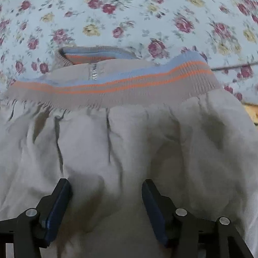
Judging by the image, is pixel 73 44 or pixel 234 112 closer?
pixel 234 112

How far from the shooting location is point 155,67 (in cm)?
17.8

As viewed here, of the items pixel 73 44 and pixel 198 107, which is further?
pixel 73 44

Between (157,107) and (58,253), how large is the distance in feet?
0.503

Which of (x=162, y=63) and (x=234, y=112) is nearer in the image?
(x=234, y=112)

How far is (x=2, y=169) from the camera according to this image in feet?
0.385

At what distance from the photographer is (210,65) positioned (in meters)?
0.197

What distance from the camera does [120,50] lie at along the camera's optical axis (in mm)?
200

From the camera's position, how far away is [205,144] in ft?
0.378

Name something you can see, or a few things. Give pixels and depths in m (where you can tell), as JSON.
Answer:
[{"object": "ribbed orange-striped hem", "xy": [114, 88], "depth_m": 0.185}, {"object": "bed", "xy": [127, 4]}]

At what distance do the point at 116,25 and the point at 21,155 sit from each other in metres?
0.216

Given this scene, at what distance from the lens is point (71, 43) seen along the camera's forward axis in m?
0.214

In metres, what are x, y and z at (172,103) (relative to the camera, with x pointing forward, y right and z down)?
(0.151, 0.043, -0.025)

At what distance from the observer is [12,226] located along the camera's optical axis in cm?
5.4

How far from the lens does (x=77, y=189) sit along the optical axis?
4.33 inches

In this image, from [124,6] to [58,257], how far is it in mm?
308

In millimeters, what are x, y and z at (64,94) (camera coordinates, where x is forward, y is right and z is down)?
(195, -85, -47)

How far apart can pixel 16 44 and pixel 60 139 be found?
0.256 metres
